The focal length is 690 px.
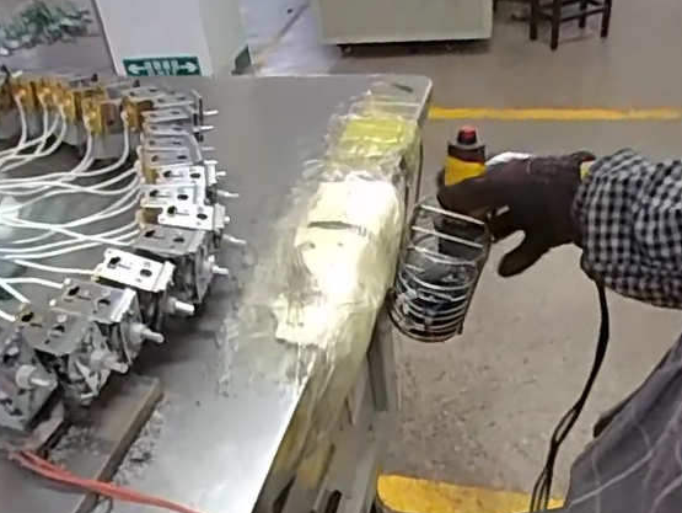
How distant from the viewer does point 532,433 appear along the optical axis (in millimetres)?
1431

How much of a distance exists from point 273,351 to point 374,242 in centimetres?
11.7

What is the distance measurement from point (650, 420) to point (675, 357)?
0.099ft

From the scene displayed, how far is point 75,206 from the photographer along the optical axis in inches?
20.53

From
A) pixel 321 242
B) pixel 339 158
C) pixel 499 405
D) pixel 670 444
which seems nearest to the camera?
pixel 670 444

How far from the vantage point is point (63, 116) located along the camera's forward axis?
599 mm

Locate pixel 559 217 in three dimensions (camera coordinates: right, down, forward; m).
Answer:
(0.193, -0.035, 0.614)

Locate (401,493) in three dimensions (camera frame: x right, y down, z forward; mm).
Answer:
(116, 460, 1356)

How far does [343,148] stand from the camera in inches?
22.78

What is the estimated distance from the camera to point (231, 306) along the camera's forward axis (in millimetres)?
428

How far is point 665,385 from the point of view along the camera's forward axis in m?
0.305

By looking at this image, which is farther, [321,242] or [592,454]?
[321,242]

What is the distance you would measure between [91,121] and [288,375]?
12.59 inches

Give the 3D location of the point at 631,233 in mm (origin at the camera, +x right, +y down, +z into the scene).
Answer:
(215, -17, 515)

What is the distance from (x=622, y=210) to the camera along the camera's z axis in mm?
513

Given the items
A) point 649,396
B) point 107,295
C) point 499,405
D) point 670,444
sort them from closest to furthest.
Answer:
point 670,444 → point 649,396 → point 107,295 → point 499,405

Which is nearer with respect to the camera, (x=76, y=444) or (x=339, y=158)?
(x=76, y=444)

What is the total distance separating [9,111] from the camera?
654 millimetres

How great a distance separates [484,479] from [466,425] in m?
0.155

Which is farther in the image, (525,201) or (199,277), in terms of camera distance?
(525,201)

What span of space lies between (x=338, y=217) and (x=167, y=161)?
12.3 cm

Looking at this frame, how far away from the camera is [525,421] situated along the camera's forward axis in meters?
1.468

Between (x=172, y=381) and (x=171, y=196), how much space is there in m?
0.118
